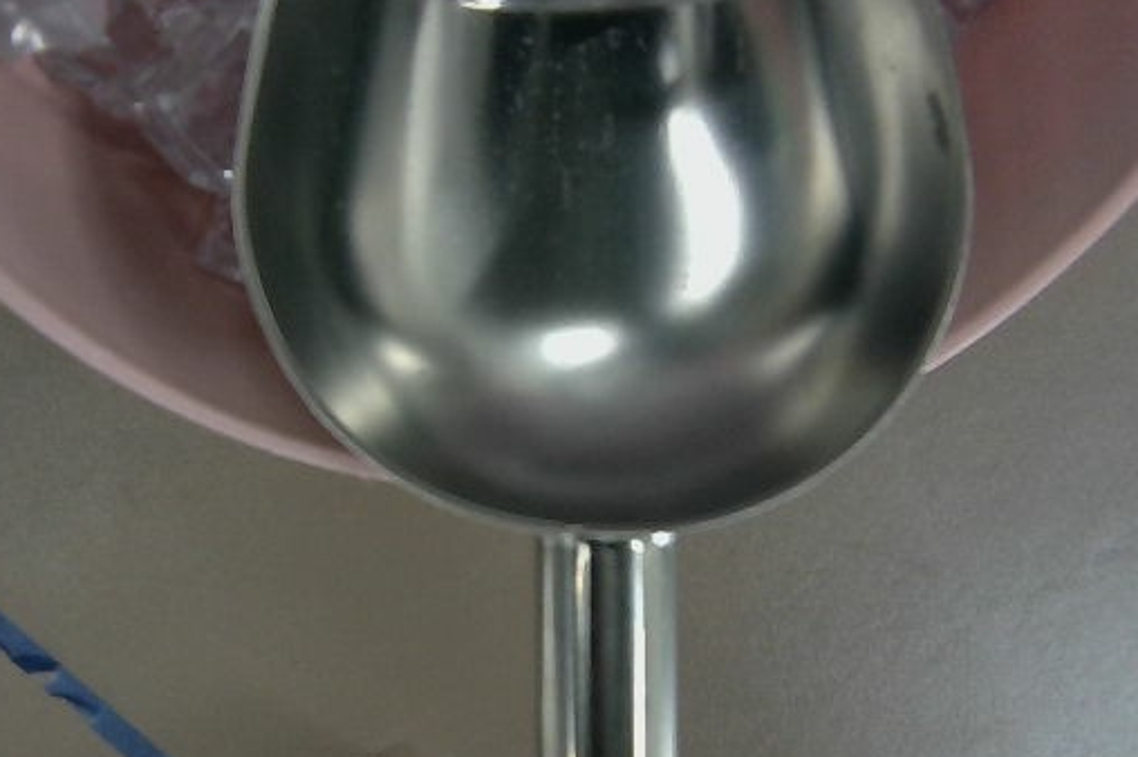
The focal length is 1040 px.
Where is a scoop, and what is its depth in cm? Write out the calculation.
Pixel: (603, 227)
Edge pixels: (290, 374), (912, 374)
Span in the image = 912 - 290 = 622 px
Real span ≈ 7.9 cm
Depth = focal length × real span / span in the image = 1040 × 7.9 / 622 = 13.2 cm
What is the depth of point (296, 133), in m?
0.13
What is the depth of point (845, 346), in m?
0.13
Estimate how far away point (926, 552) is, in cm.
31.1
